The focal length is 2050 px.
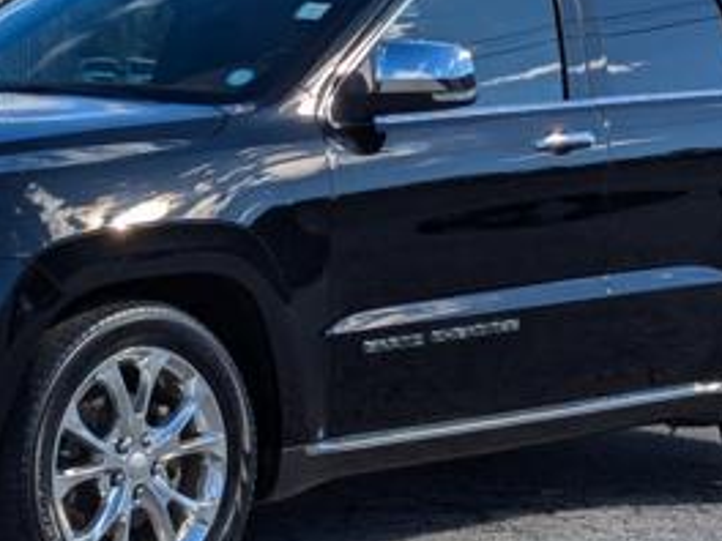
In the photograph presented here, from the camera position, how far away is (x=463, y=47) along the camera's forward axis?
19.5ft

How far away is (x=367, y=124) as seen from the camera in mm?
5594

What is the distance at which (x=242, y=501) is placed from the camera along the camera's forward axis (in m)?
5.35

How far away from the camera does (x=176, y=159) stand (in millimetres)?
5172

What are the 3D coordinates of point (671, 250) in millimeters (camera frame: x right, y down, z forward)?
(955, -65, 6423)

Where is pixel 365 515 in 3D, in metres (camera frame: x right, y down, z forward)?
(0.01, 0.77, 6.55)

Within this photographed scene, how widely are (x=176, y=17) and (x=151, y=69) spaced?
10.3 inches

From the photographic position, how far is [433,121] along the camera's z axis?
579cm

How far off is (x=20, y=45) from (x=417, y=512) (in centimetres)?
195

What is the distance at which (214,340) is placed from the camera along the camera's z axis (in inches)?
207

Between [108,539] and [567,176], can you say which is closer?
[108,539]

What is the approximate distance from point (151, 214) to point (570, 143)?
1566mm

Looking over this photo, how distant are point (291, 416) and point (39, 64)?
148cm

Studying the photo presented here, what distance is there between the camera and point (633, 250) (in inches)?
248

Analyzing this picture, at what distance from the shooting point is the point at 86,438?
504 centimetres

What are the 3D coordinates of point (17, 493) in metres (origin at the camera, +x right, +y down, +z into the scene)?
(-0.82, 0.53, 4.86)

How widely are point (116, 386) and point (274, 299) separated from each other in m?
0.50

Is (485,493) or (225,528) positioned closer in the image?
(225,528)

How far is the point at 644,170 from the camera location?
6341 mm

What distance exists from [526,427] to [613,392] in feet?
1.27

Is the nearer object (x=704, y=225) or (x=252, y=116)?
(x=252, y=116)
